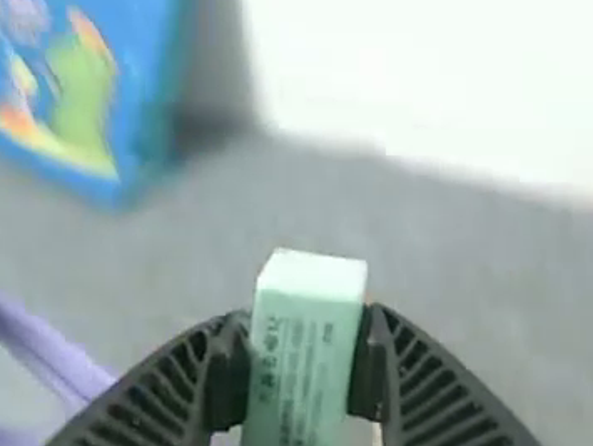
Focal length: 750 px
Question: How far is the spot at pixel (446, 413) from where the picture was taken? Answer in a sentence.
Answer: The distance between the camera and the spot at pixel (446, 413) comes out to 0.100 meters.

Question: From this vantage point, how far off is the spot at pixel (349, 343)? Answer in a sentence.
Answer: Along the camera's viewing axis, the spot at pixel (349, 343) is 0.121 meters out.

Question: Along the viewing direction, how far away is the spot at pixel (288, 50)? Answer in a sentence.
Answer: The estimated depth of the spot at pixel (288, 50) from the camera is 0.604 meters.

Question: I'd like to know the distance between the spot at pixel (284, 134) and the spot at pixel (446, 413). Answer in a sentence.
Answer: In the real scene, the spot at pixel (284, 134) and the spot at pixel (446, 413) are separated by 0.561 meters, point to point.

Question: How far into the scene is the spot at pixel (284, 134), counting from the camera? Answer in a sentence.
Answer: Looking through the camera, the spot at pixel (284, 134) is about 0.650 meters away.

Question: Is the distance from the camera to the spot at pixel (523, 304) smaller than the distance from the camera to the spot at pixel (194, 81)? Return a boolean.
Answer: true

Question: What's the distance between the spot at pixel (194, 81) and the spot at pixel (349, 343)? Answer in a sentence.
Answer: The segment joining the spot at pixel (194, 81) and the spot at pixel (349, 343) has a length of 0.588 meters.

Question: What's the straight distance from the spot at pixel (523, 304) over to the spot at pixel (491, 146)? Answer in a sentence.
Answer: The vector from the spot at pixel (523, 304) to the spot at pixel (491, 146) has a length of 0.146 meters.

